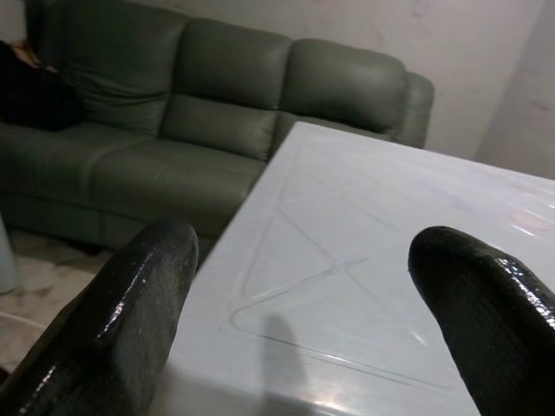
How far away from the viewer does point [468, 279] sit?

0.076 m

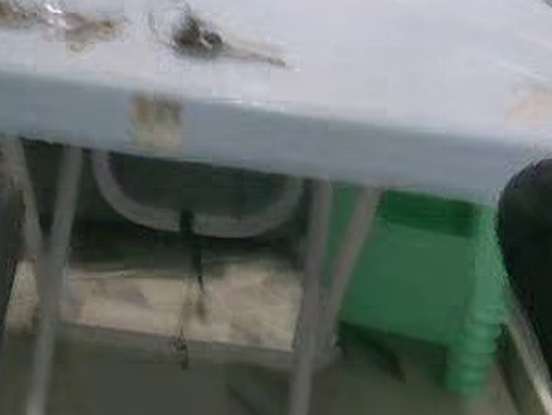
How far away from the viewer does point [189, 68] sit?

0.473 m

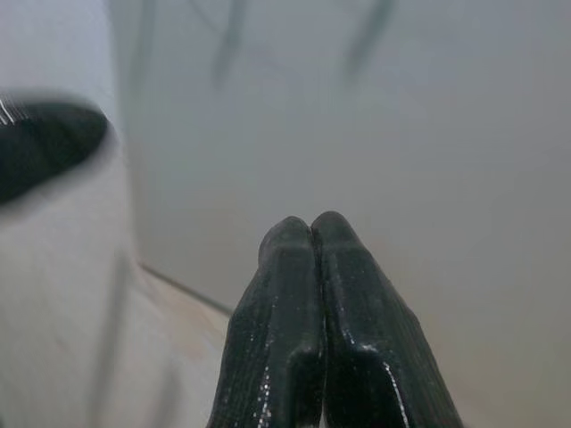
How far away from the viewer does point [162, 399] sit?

0.250 m

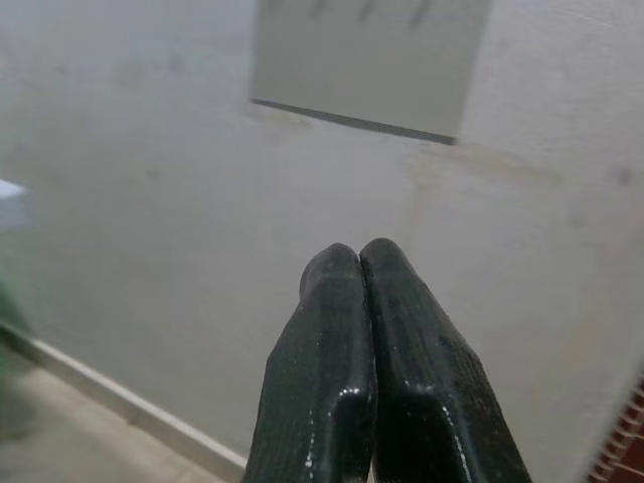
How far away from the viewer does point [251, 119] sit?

0.606 m

